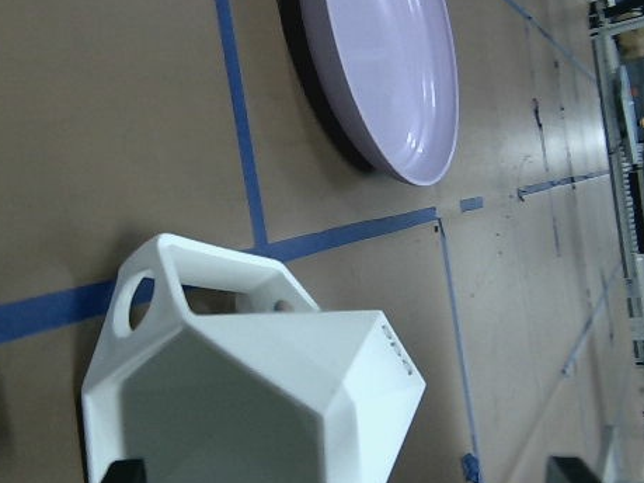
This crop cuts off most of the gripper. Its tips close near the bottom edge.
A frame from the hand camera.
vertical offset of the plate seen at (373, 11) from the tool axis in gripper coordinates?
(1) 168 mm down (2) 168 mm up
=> 2
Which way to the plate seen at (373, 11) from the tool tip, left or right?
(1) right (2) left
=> 1
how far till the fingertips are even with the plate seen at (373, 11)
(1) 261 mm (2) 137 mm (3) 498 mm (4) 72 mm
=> 1
